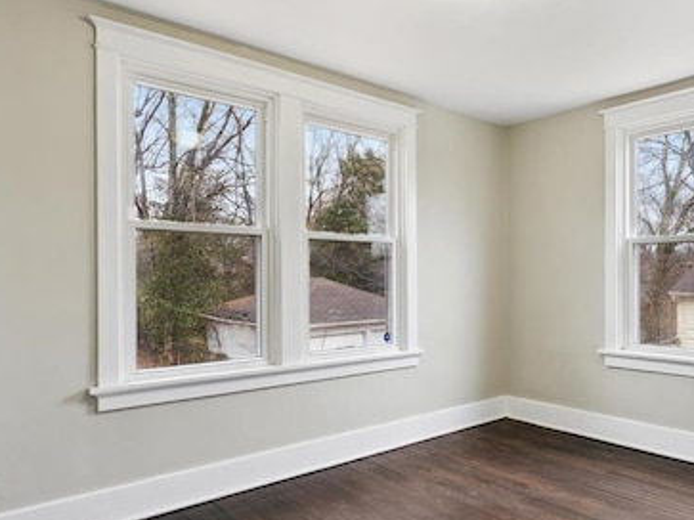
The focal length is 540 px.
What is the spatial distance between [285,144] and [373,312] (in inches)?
51.6

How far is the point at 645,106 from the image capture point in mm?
3600

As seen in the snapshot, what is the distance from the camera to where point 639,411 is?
3.57 meters

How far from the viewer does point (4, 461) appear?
2579mm

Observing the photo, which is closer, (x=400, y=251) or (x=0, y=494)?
(x=0, y=494)

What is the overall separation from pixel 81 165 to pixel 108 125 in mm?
237

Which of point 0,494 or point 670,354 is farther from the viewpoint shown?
point 670,354

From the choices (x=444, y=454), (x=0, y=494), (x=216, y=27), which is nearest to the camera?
(x=0, y=494)

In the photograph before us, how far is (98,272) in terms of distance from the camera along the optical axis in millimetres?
2820

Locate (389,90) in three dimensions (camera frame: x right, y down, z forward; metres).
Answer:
(0.32, -1.20, 3.91)

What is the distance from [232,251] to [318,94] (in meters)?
1.15

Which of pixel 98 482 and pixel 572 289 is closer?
pixel 98 482

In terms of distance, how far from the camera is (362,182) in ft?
12.7

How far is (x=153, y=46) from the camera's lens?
301 centimetres

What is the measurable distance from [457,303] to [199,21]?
2614 millimetres

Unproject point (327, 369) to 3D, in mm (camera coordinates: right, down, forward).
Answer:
(-104, 715, 3521)

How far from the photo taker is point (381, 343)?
392 centimetres

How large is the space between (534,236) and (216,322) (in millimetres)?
2644

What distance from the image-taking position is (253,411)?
10.6 ft

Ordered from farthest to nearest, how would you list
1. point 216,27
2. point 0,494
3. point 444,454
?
1. point 444,454
2. point 216,27
3. point 0,494

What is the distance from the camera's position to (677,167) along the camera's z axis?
11.5 feet

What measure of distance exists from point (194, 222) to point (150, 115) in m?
0.60

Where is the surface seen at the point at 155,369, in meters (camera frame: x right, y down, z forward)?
(-0.99, 0.59, 3.03)
